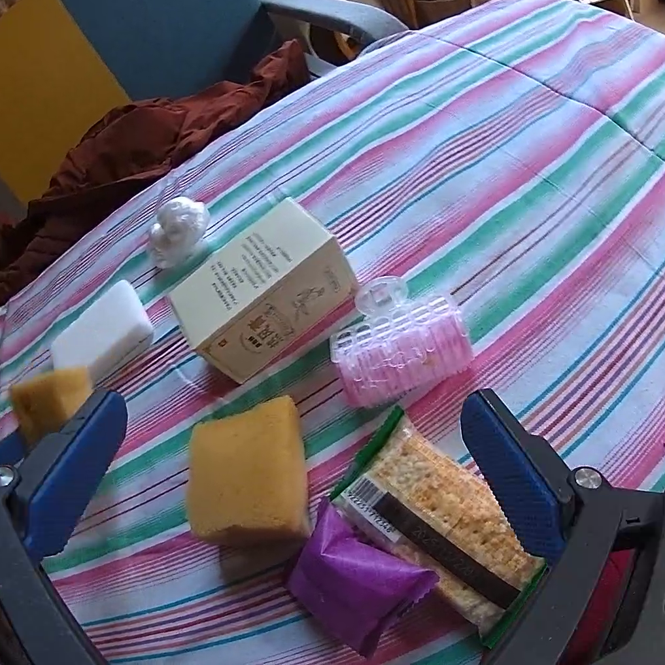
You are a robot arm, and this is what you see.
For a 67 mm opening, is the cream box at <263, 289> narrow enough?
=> no
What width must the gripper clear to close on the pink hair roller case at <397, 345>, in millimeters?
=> I'd say 65 mm.
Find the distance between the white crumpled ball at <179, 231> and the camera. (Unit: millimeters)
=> The depth is 308 mm.
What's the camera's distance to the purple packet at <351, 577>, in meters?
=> Approximately 0.126 m.
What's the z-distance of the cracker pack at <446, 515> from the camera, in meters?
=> Its depth is about 0.136 m.
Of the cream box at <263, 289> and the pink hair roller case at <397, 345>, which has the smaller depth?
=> That's the pink hair roller case.
